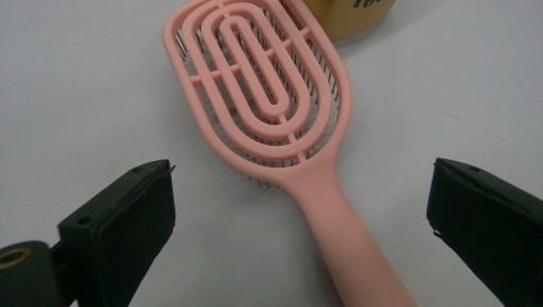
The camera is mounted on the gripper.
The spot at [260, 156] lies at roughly twelve centimetres from the camera.
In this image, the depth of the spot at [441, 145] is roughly sixteen centimetres.
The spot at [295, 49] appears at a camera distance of thirteen centimetres.
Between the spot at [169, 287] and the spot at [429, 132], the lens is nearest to the spot at [169, 287].
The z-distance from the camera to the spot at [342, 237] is twelve centimetres.
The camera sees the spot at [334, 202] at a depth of twelve centimetres.
